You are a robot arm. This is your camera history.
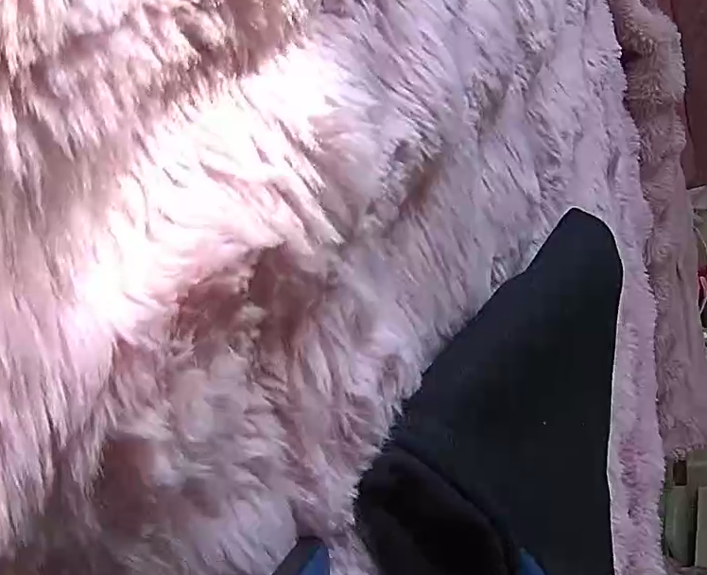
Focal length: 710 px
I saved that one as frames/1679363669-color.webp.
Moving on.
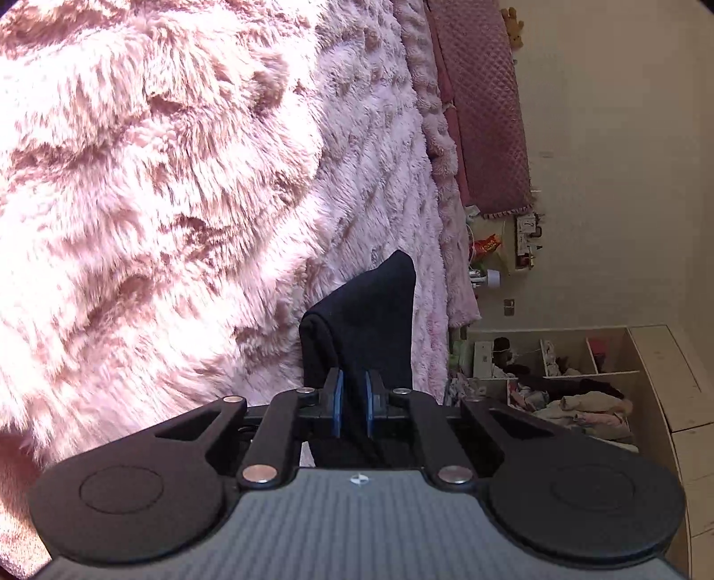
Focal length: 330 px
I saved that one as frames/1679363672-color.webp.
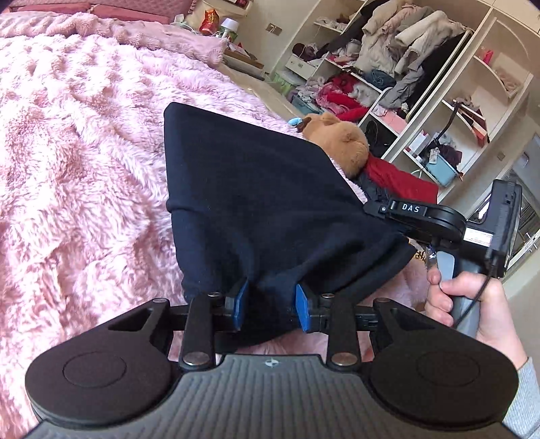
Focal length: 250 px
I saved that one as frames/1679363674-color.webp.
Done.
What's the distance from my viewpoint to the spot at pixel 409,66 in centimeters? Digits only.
134.2

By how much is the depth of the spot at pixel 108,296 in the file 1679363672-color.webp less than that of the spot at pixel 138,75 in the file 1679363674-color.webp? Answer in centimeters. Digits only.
27.8

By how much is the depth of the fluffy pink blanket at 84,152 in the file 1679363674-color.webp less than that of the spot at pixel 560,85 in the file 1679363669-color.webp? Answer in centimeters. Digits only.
18.4

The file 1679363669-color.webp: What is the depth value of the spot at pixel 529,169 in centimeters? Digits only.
30.5

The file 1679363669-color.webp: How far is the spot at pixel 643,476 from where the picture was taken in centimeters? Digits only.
51.8

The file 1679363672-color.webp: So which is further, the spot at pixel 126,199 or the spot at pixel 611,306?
spot at pixel 611,306

